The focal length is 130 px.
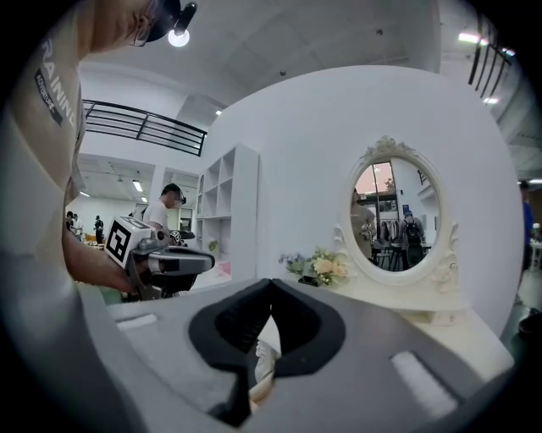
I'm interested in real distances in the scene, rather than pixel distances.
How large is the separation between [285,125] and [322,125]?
1.319ft

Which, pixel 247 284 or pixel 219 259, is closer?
pixel 247 284

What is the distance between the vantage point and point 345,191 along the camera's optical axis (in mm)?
654

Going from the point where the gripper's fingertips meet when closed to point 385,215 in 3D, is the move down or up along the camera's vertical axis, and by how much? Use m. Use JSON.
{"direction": "up", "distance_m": 0.057}

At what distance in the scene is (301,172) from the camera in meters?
0.905

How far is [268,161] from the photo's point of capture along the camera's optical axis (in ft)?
3.873

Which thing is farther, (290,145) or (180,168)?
(180,168)

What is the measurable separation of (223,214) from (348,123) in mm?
1241

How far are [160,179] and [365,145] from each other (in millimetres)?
3694

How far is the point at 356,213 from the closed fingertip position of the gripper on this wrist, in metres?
0.705

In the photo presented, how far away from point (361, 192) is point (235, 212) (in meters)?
0.933

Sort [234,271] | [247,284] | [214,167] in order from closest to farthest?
1. [247,284]
2. [234,271]
3. [214,167]

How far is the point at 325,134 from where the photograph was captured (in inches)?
31.03

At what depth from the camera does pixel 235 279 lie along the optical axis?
3.269ft

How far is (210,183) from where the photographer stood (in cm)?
162.0

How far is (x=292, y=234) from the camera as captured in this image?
0.911m

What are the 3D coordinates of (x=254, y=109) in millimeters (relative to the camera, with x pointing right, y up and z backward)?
(-242, 1546, -1528)

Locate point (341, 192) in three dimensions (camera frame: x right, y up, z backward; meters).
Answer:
(0.419, 0.140, -0.696)

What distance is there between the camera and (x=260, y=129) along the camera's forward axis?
53.07 inches

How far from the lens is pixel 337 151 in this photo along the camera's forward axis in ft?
2.380

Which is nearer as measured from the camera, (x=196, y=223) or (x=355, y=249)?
(x=355, y=249)

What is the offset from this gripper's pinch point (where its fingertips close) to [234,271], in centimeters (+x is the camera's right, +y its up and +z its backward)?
(-30.5, -41.3, -89.7)

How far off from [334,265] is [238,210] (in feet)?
2.788

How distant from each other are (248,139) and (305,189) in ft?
3.725

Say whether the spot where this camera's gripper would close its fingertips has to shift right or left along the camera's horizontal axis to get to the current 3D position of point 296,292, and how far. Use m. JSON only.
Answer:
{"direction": "right", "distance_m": 0.025}

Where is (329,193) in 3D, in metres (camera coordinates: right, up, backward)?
(0.366, 0.142, -0.748)

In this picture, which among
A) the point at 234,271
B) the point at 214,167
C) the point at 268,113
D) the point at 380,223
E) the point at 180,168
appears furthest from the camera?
the point at 180,168
